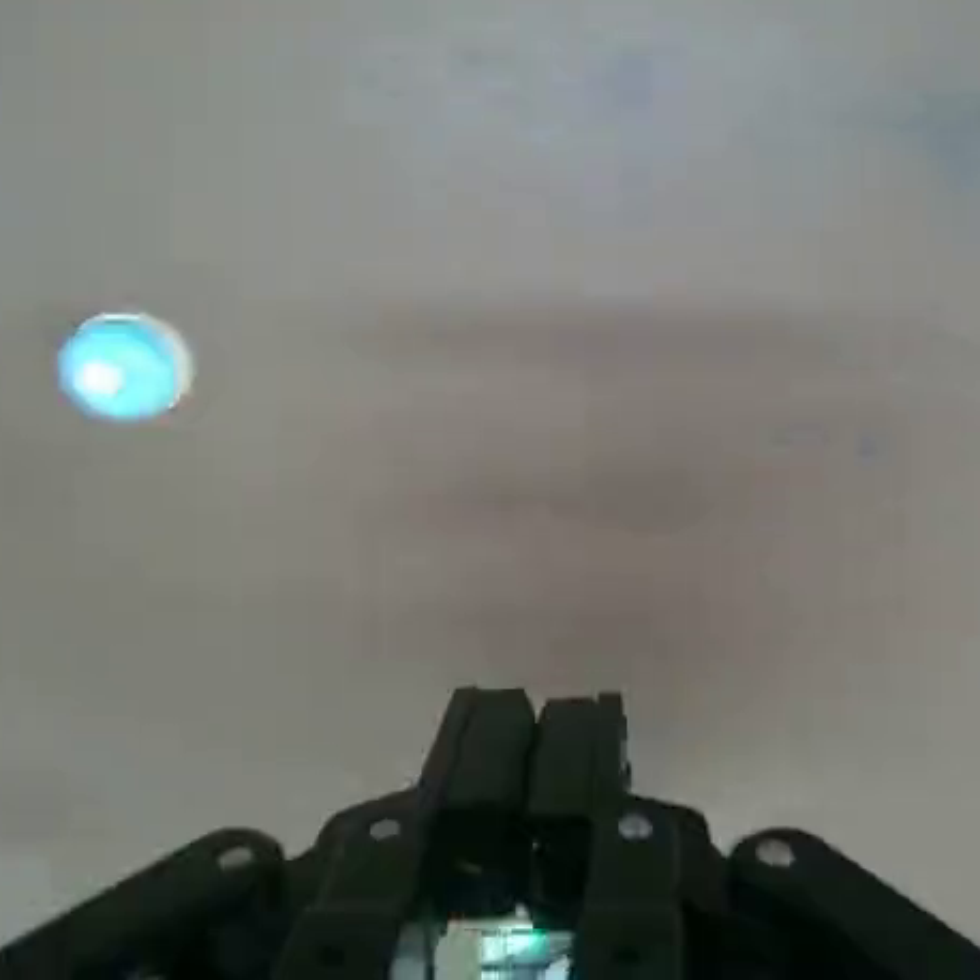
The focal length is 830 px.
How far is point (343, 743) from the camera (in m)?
0.591
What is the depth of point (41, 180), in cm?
46.4
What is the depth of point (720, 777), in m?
0.599
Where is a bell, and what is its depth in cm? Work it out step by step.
Position in the image: (125, 366)
Edge pixels: (127, 313), (127, 420)
Size in the image = 420 − 313 = 107 px
True size ≈ 6.4 cm
Depth = focal length × true size ÷ size in the image = 830 × 6.4 ÷ 107 = 49.6 cm
